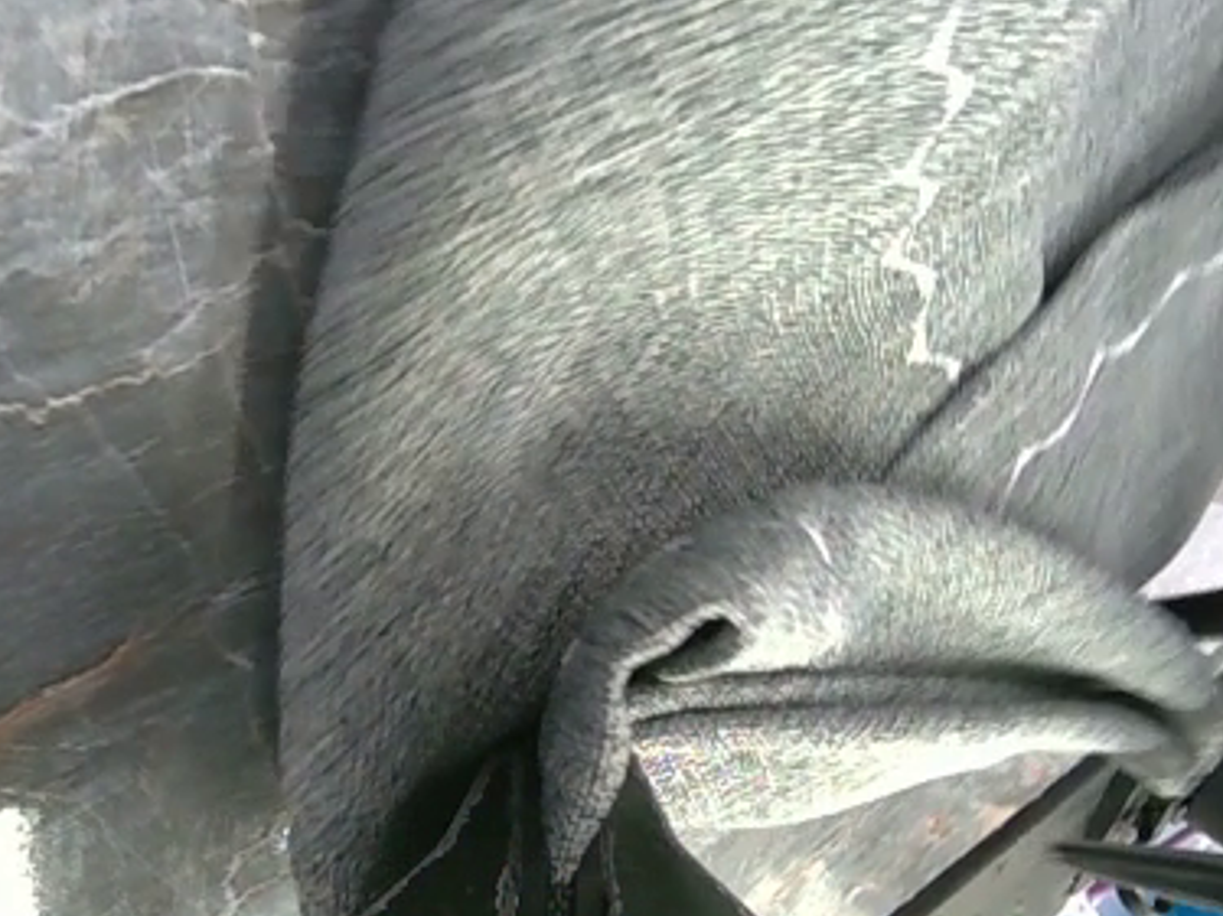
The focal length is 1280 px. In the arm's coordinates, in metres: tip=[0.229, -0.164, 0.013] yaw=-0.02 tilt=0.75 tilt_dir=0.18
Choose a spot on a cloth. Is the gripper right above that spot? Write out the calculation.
Cloth: at (856, 200)
Going straight down, the gripper lands at: (513, 714)
Offset right in the picture ~ 0.042 m
Offset up in the picture ~ 0.055 m
Picture right, in the arm's axes = (cos(yaw), sin(yaw)) = (cos(-0.02), sin(-0.02)) = (1.000, -0.020)
Picture up, in the arm's axes = (-sin(yaw), cos(yaw)) = (0.020, 1.000)
Move = offset right * picture right + offset up * picture up = 0.042 * (1.000, -0.020) + 0.055 * (0.020, 1.000) = (0.043, 0.054) m
Goal = tip + move = (0.229, -0.164) + (0.043, 0.054) = (0.272, -0.110) m
Distance to move = sqrt(0.043**2 + 0.054**2) = 0.069 m
Lined up (within 0.02 m)? 0.069 >= 0.02, so no
